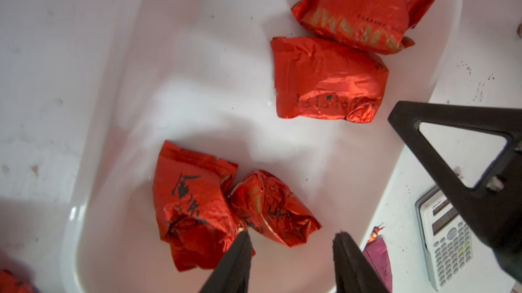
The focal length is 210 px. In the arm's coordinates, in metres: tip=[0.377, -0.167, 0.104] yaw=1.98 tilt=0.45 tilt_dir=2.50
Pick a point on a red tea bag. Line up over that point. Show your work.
Red tea bag: at (262, 200)
Going straight down, the gripper lands at: (255, 176)
Gap right in the image ≈ 0.001 m
Gap up in the image ≈ -0.011 m
Image right, in the arm's axes = (cos(yaw), sin(yaw)) = (cos(1.98), sin(1.98)) = (-0.398, 0.917)
Image up, in the arm's axes = (-sin(yaw), cos(yaw)) = (-0.917, -0.398)
Move = gap right · image right + gap up · image up = 0.001 · (-0.398, 0.917) + (-0.011) · (-0.917, -0.398) = (0.010, 0.005) m
Goal = tip + move = (0.377, -0.167) + (0.010, 0.005) = (0.387, -0.162) m
Distance to move = √(0.010² + 0.005²) = 0.011 m
Already lined up (within 0.02 m)? 0.011 < 0.02, so yes
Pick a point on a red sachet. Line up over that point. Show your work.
Red sachet: at (330, 77)
Going straight down, the gripper lands at: (255, 176)
Gap right in the image ≈ 0.050 m
Gap up in the image ≈ 0.065 m
Image right, in the arm's axes = (cos(yaw), sin(yaw)) = (cos(1.98), sin(1.98)) = (-0.398, 0.917)
Image up, in the arm's axes = (-sin(yaw), cos(yaw)) = (-0.917, -0.398)
Move = gap right · image right + gap up · image up = 0.050 · (-0.398, 0.917) + 0.065 · (-0.917, -0.398) = (-0.080, 0.020) m
Goal = tip + move = (0.377, -0.167) + (-0.080, 0.020) = (0.297, -0.147) m
Distance to move = √((-0.080)² + 0.020²) = 0.082 m
Already lined up (within 0.02 m)? 0.082 ≥ 0.02, so no
